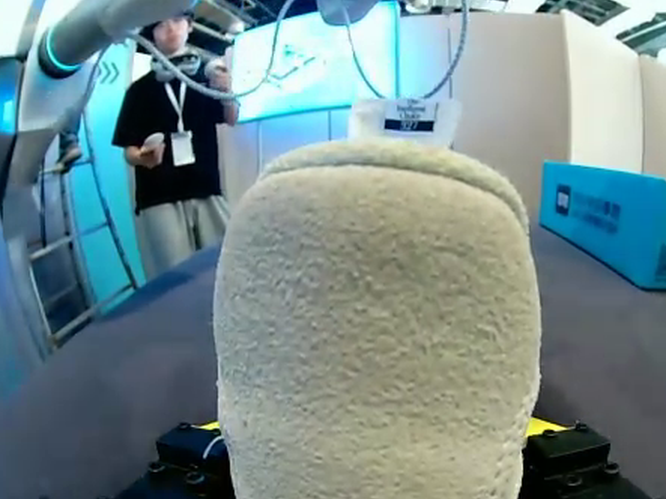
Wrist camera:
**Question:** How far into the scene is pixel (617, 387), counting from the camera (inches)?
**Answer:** around 4.9 in

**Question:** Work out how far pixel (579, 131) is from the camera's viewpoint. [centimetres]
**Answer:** around 119.6 cm

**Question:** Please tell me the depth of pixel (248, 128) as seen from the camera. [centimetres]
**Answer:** around 182.9 cm

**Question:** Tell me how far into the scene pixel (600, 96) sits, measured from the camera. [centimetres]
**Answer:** around 113.3 cm

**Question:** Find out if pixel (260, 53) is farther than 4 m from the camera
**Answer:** no

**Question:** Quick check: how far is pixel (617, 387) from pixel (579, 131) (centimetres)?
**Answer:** around 168.1 cm

